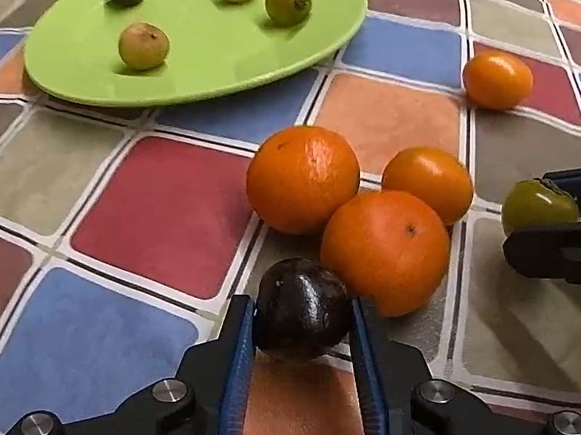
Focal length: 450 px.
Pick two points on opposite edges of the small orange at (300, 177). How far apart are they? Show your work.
Actual size ~ 4.0 cm
Endpoints: (261, 218), (340, 136)
Size in the image = sqrt((340 - 261)**2 + (218 - 136)**2) = 114 px
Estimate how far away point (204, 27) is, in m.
0.260
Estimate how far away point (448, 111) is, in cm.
21.4
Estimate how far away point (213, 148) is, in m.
0.194
